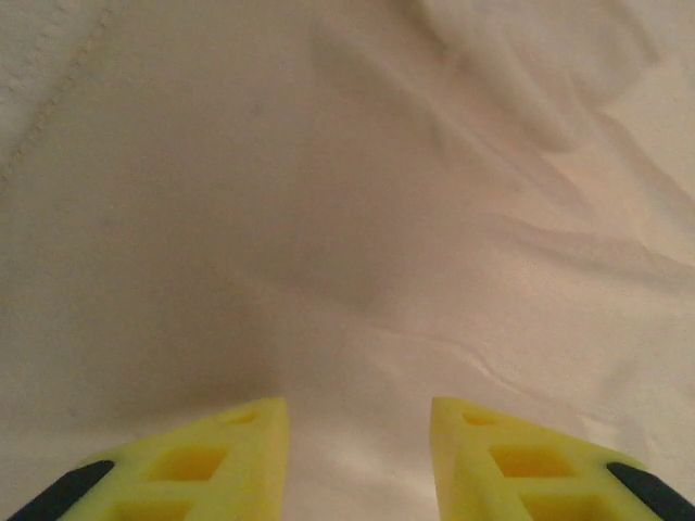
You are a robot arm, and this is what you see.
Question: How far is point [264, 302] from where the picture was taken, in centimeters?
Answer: Roughly 10.3 cm from the viewpoint.

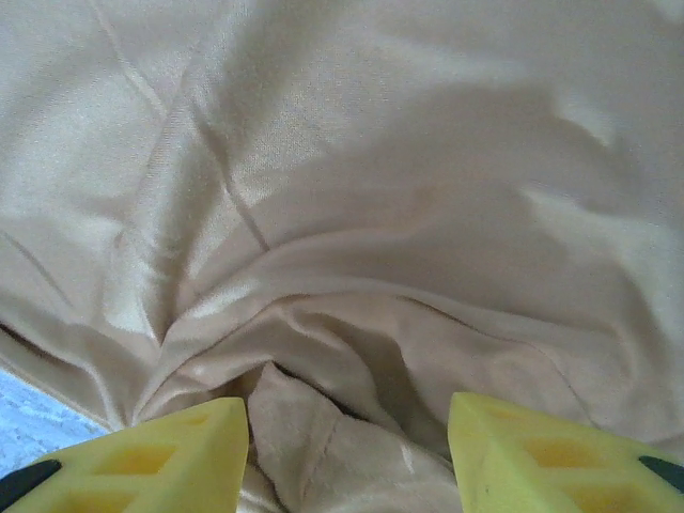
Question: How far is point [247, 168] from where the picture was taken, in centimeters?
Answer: Roughly 11.3 cm from the viewpoint.

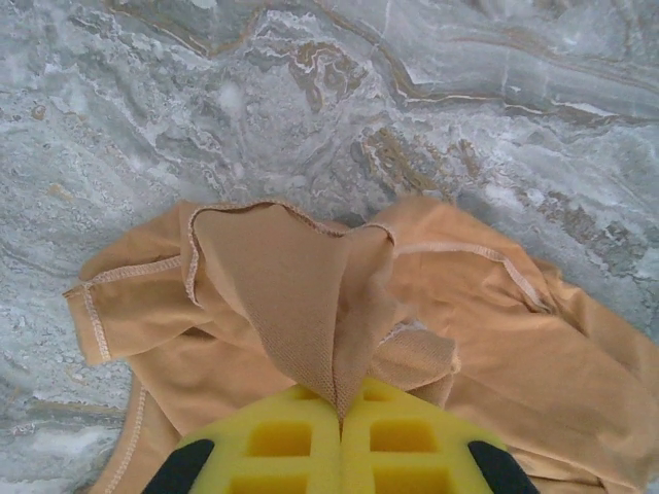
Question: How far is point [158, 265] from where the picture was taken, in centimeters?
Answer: Roughly 23.4 cm from the viewpoint.

